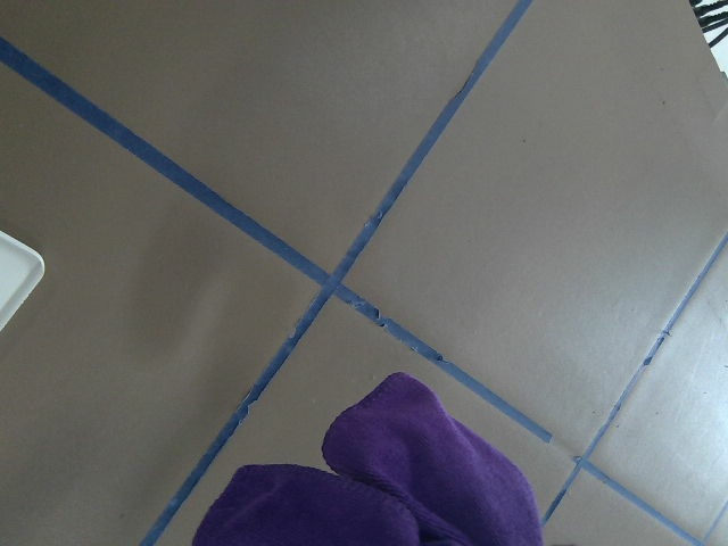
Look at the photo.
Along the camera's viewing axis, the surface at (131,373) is 33.2cm out.
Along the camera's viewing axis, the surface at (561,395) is 54.9cm out.
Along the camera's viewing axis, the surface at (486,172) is 42.6cm out.
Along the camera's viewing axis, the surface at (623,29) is 45.7cm out.
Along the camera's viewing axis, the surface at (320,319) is 38.7cm out.
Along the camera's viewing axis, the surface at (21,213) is 28.2cm out.
